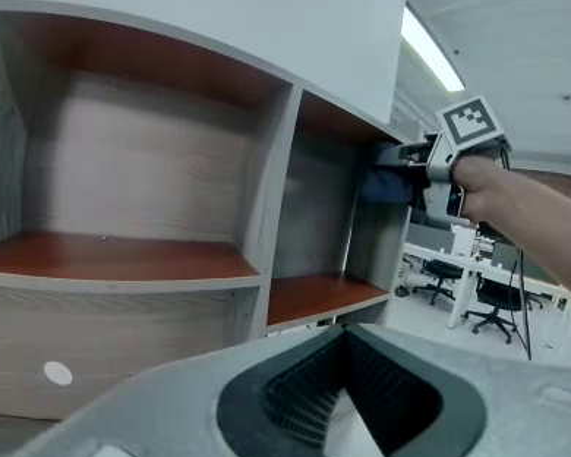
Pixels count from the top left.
Along the camera's viewing axis, the spot at <548, 129> is one thousand seven hundred thirty-six millimetres out.
Along the camera's viewing axis, the spot at <470, 324> is one thousand nine hundred forty-two millimetres out.
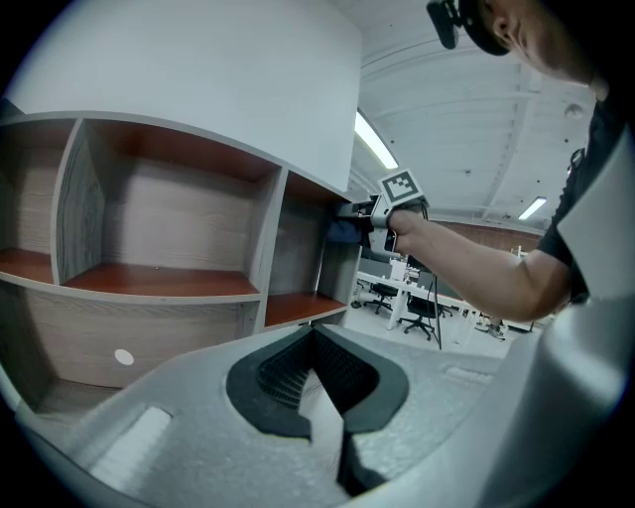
Along the camera's viewing axis, the spot at <448, 232> is two hundred one millimetres out.
Along the camera's viewing axis, the spot at <404, 283> is two thousand ninety millimetres out.
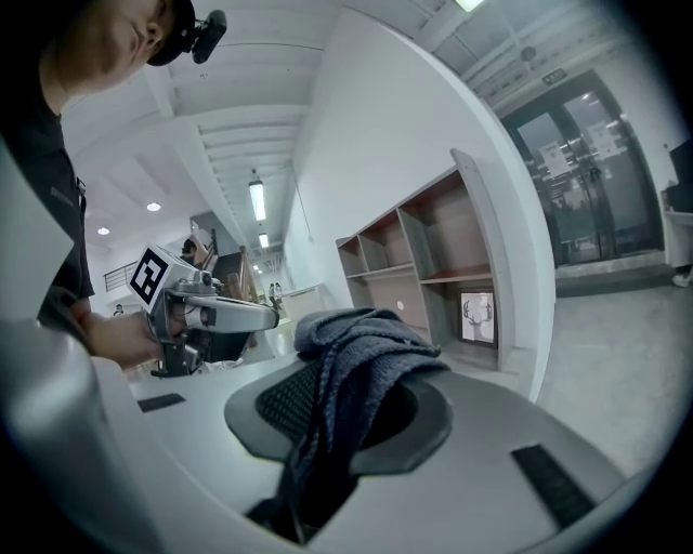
Along the camera's viewing axis, the spot at <360, 294> is one thousand one hundred twenty-eight millimetres out.
Along the camera's viewing axis, the spot at <476, 297> is four hundred seventy-three millimetres out.
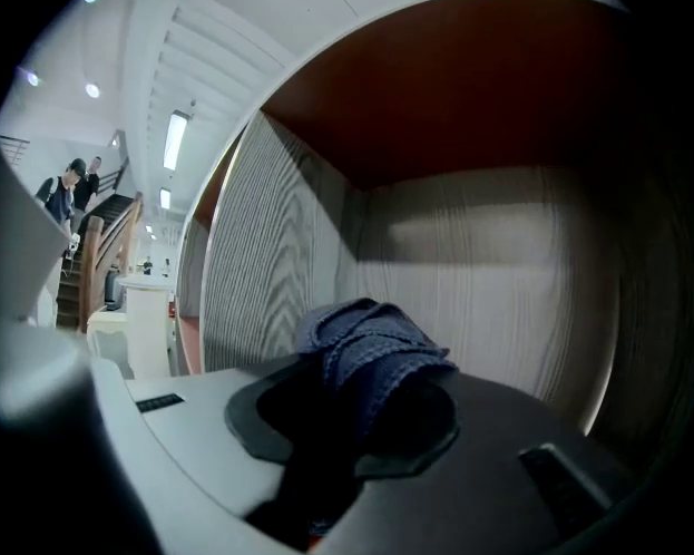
Along the camera's viewing axis, the spot at <422, 373> is sixty-eight millimetres out.
Along the camera's viewing axis, the spot at <468, 341> is one hundred sixteen millimetres out.
